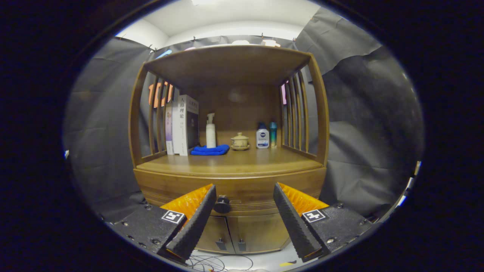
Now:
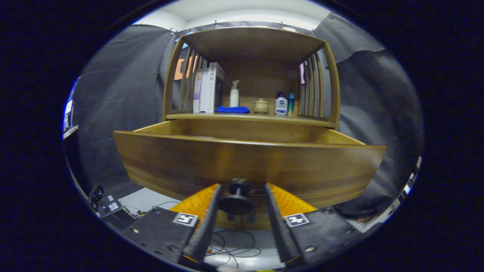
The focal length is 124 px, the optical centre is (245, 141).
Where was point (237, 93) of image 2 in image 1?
[213, 128]
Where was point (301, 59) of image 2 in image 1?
[282, 80]
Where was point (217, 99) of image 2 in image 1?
[192, 138]
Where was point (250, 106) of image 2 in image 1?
[228, 143]
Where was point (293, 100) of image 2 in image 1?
[275, 130]
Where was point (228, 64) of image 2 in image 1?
[202, 93]
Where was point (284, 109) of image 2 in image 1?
[266, 142]
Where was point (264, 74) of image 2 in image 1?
[242, 102]
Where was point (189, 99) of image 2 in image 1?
[162, 140]
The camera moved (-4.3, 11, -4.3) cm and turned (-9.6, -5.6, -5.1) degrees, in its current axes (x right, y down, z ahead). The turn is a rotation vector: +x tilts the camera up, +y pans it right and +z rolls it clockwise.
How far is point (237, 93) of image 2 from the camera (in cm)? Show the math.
Same point in image 1: (213, 128)
Lens distortion: too large to triangulate
Depth ≈ 59.9 cm
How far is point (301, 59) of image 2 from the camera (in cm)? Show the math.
Same point in image 1: (282, 80)
Lens distortion: too large to triangulate
Depth ≈ 47.9 cm
